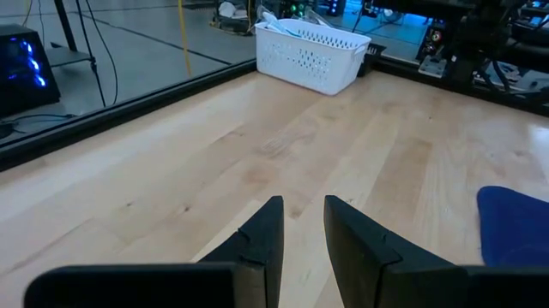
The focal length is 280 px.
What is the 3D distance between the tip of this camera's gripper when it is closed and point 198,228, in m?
0.154

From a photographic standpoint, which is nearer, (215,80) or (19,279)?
(19,279)

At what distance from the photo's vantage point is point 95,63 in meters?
2.483

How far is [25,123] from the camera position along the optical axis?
1.682 metres

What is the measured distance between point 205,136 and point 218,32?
13.599ft

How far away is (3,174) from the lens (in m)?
0.260

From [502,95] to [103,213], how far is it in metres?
0.709

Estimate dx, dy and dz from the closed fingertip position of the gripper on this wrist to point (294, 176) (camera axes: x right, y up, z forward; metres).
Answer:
(0.009, -0.003, 0.198)

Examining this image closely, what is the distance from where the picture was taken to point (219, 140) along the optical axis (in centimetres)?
34.9

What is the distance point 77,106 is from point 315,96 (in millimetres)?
2071

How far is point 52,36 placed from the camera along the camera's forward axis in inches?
104.38

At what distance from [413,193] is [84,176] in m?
0.342

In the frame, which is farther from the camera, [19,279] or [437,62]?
[437,62]

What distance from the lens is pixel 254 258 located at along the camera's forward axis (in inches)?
2.39

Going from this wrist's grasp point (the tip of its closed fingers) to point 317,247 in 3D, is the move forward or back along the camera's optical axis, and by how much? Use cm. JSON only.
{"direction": "forward", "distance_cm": 12.5}

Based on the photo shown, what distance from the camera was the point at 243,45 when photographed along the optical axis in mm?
3624

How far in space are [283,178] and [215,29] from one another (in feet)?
14.413

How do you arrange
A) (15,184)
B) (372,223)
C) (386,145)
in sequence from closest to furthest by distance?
(372,223) → (15,184) → (386,145)

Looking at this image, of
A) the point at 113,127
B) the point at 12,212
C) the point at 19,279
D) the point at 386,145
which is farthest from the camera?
the point at 386,145

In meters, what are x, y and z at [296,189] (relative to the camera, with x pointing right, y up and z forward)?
(0.020, -0.034, 0.291)

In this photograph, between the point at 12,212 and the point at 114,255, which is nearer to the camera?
the point at 114,255

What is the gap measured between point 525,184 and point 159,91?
50.3 cm

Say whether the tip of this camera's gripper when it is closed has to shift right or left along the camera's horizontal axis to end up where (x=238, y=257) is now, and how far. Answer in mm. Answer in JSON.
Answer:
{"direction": "left", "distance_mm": 18}

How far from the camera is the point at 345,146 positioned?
14.53 inches

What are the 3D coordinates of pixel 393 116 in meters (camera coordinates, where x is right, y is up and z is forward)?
(0.194, 0.067, 0.462)

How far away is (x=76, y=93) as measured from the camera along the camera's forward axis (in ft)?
6.826

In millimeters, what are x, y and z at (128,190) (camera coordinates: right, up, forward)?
(-140, -32, 262)
